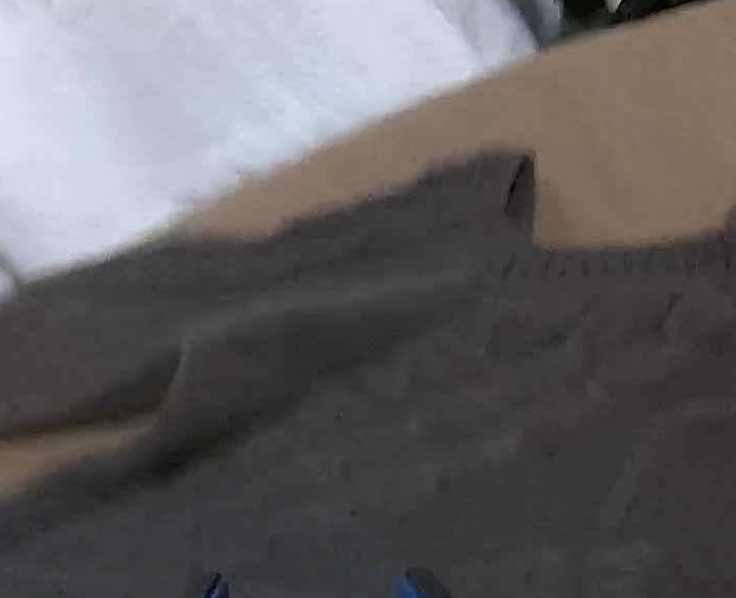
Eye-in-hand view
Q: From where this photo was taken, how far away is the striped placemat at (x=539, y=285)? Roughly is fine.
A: no striped placemat in this image
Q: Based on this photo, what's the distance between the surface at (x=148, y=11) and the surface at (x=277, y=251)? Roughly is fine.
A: 35 centimeters
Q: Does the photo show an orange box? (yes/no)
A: no
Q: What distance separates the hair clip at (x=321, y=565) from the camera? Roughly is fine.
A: not in view
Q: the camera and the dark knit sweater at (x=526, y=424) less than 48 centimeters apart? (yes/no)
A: yes
